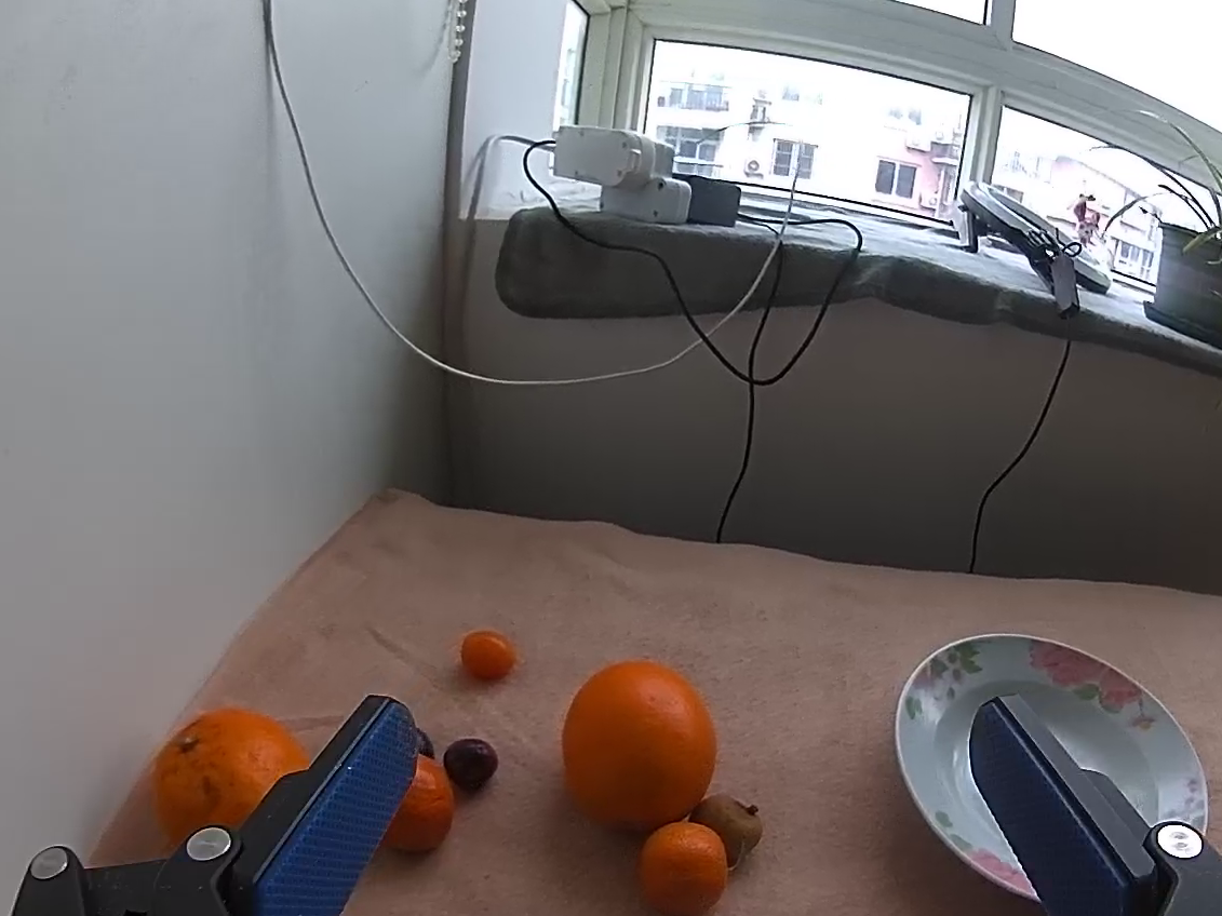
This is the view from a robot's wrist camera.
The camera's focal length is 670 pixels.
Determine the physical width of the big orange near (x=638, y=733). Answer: approximately 6.2 cm
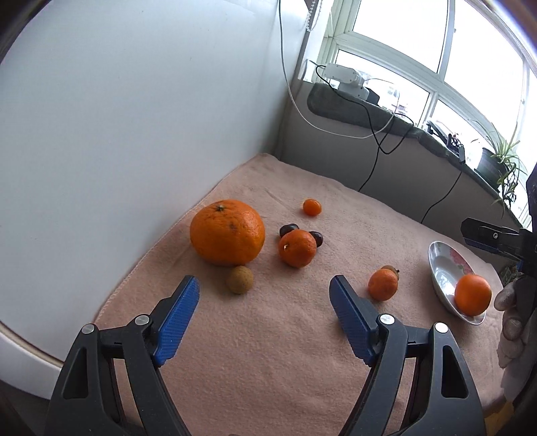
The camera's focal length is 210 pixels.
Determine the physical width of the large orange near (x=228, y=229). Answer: approximately 7.1 cm
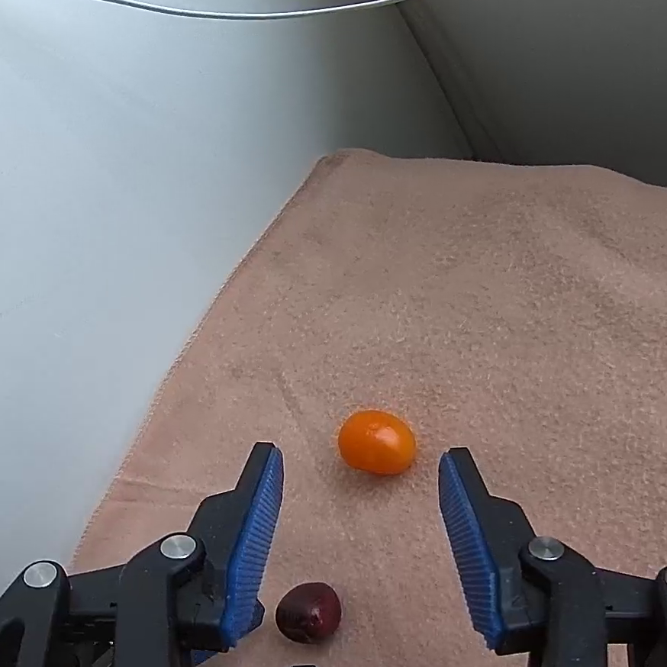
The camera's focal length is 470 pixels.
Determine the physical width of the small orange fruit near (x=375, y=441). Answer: approximately 2.9 cm
